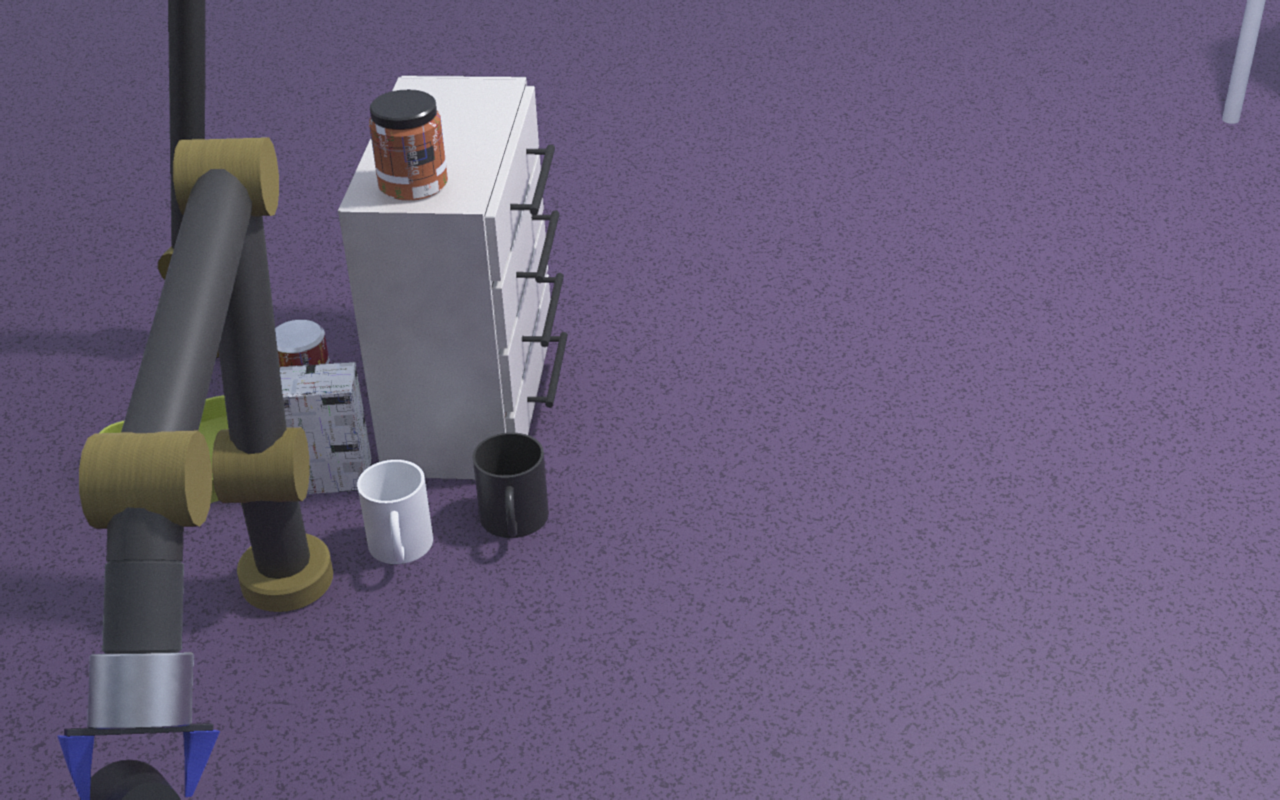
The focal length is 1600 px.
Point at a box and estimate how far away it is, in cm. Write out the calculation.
Pixel: (328, 423)
Edges: (316, 365), (337, 491)
Apparent span = √((337 − 316)² + (491 − 365)²) = 128 px
Physical span ≈ 16.7 cm
Depth = focal length × physical span / apparent span = 1600 × 16.7 / 128 = 208.8 cm
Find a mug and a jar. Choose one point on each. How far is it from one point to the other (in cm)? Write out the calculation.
Mug: pixel (512, 494), depth ≈ 189.0 cm
Jar: pixel (408, 144), depth ≈ 178.4 cm
Difference in the image plane ≈ 41.1 cm
Depth difference = 189.0 − 178.4 = 10.6 cm
Straight-line distance = √(difference in the image plane² + depth difference²) = √(41.1² + 10.6²) = 42.4 cm
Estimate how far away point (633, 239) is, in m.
2.499
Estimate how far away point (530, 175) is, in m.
2.065
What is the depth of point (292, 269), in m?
2.458
